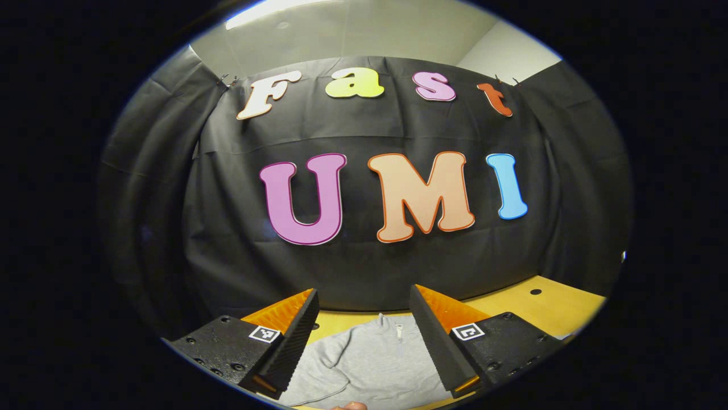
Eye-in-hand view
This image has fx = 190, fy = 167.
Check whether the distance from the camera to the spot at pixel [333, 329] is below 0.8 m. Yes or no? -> Yes.
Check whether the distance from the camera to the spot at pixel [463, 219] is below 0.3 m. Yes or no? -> No.
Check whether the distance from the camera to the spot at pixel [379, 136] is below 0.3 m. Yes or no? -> No.
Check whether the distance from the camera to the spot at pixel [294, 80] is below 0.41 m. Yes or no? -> No.
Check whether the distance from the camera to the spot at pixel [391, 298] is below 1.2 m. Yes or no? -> Yes.
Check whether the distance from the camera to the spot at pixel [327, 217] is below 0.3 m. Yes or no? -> No.
